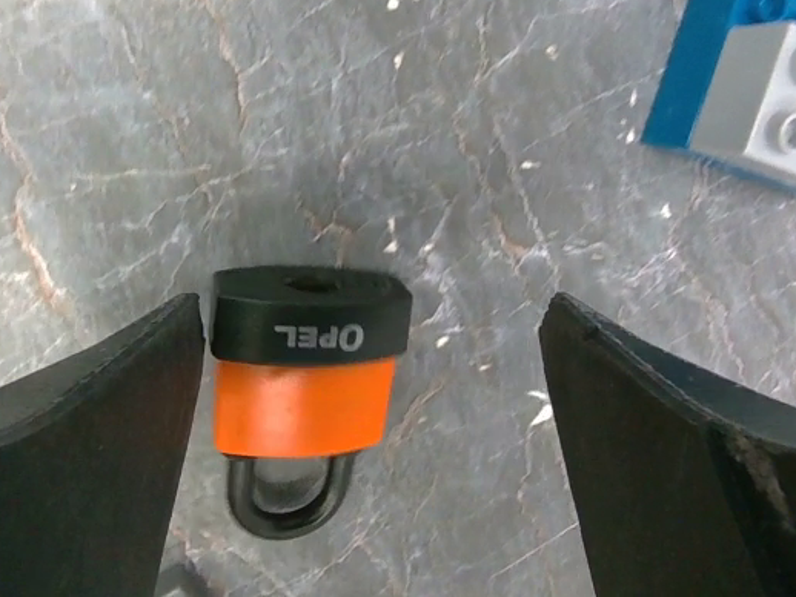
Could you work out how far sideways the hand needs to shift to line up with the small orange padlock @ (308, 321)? Approximately 1.3 cm left.
